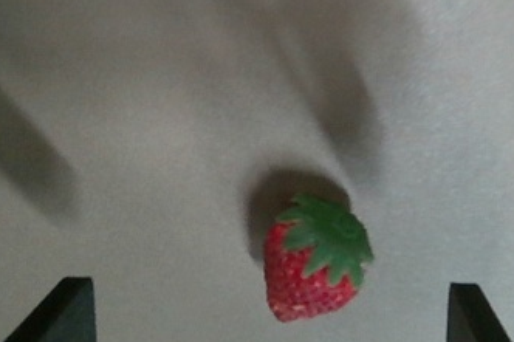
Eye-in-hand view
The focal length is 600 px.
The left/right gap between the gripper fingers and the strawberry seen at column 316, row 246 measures 0.5in right.
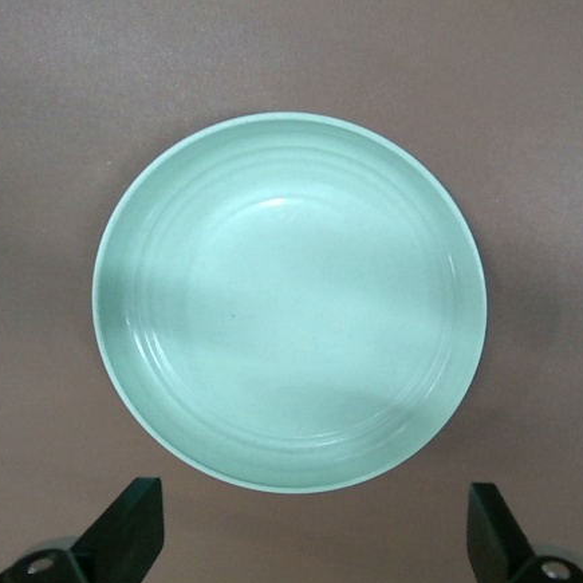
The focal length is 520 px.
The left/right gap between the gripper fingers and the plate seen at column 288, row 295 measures 0.9in left.
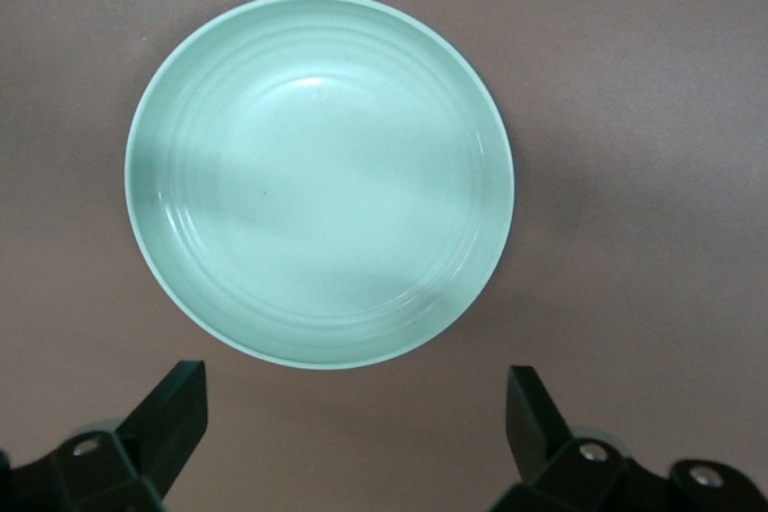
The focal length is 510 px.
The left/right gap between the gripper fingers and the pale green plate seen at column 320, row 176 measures 1.1in left.
